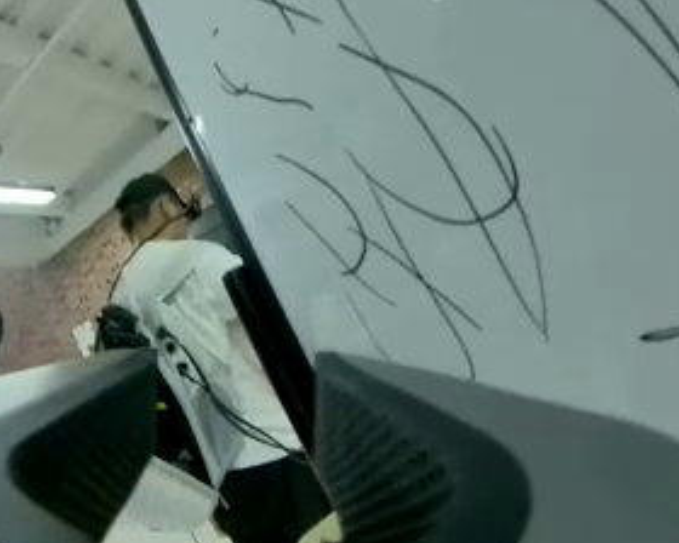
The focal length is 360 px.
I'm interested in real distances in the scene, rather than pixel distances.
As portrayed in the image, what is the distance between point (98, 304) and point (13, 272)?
62.16 inches

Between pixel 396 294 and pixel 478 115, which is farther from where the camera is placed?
pixel 396 294

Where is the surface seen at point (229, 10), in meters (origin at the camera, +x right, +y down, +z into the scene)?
(-0.054, -0.140, 0.158)

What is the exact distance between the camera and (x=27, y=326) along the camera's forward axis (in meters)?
3.199

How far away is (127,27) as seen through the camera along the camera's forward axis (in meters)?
1.596

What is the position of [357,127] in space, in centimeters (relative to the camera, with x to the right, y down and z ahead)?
(0.9, -5.6, 13.8)

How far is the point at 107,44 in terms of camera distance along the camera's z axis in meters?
1.634

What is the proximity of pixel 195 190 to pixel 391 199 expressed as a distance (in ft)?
9.018

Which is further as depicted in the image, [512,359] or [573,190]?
[512,359]

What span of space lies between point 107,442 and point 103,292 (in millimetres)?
3473

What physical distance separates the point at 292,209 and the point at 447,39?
11.3 centimetres

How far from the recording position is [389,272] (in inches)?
6.27

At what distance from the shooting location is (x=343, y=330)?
198 millimetres

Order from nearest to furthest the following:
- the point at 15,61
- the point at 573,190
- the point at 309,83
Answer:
the point at 573,190 → the point at 309,83 → the point at 15,61

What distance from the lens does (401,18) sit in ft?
0.346

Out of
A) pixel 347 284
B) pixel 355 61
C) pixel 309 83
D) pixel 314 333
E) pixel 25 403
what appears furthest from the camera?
pixel 314 333

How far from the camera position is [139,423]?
0.089 meters

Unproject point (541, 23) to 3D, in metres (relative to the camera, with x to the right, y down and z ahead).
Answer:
(0.058, -0.060, 0.082)

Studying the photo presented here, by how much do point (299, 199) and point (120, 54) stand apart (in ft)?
8.105

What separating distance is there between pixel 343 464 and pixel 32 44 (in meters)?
2.272

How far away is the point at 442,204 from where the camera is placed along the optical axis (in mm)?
129

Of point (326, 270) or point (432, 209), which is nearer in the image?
point (432, 209)

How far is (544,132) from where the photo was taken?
0.096 m
